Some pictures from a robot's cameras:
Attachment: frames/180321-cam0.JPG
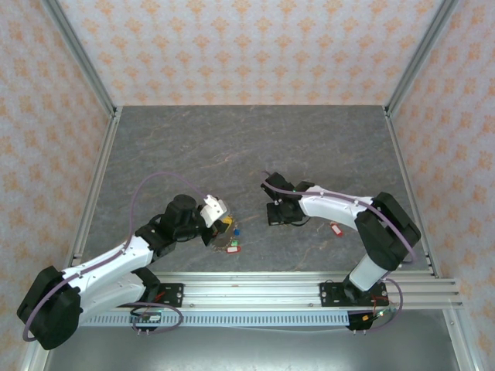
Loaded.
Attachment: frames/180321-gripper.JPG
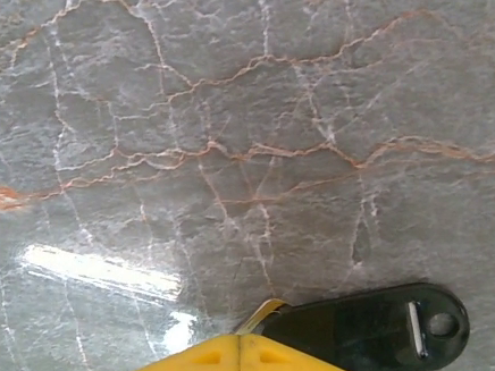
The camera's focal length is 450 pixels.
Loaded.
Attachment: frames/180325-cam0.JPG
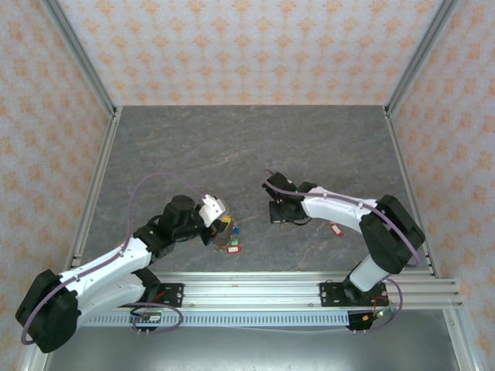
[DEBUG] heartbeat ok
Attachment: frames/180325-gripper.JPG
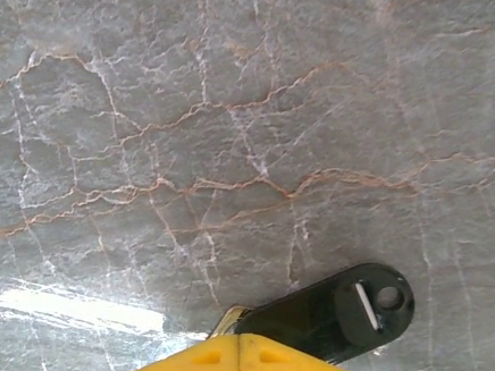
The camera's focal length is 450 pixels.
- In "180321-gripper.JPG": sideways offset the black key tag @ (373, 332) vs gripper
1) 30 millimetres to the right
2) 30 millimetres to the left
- 1
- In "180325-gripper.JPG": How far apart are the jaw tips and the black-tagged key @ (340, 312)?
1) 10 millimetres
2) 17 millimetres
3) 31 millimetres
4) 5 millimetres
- 3
